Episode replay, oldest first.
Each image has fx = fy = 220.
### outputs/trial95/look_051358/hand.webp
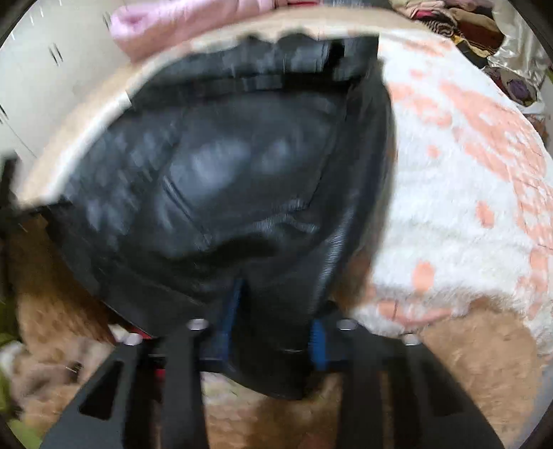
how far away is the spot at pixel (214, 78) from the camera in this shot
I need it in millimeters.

237 millimetres

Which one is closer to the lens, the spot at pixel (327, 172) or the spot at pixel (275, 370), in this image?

the spot at pixel (275, 370)

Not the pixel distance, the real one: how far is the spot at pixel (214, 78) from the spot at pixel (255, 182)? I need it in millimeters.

196 millimetres

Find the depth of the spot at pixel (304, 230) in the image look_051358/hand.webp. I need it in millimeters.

123 millimetres

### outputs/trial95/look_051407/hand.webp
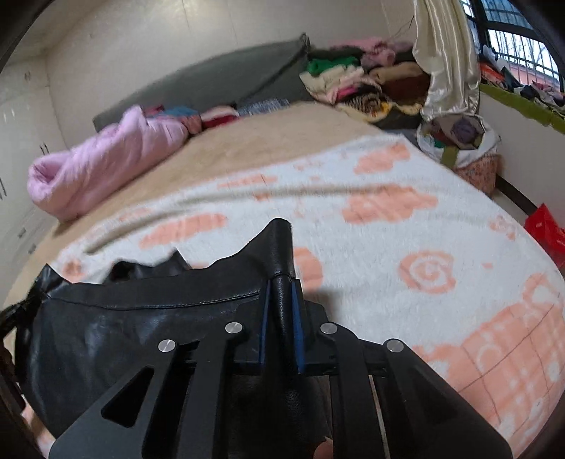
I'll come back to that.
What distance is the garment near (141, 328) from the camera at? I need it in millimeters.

157 millimetres

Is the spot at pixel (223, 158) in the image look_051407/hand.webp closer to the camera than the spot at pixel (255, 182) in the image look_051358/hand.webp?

no

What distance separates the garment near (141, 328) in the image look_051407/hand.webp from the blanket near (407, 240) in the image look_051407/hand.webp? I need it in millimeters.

290 millimetres

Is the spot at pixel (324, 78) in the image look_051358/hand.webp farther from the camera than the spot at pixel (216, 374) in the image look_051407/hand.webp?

yes

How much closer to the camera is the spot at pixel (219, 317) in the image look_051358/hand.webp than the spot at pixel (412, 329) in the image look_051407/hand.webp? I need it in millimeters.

59 millimetres

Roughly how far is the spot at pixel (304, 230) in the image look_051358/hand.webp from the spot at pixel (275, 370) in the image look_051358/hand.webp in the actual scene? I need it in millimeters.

76 millimetres

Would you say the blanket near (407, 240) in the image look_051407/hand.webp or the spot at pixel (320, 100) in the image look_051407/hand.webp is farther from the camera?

the spot at pixel (320, 100) in the image look_051407/hand.webp

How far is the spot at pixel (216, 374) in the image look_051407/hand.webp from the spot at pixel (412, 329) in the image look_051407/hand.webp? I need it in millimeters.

158 millimetres

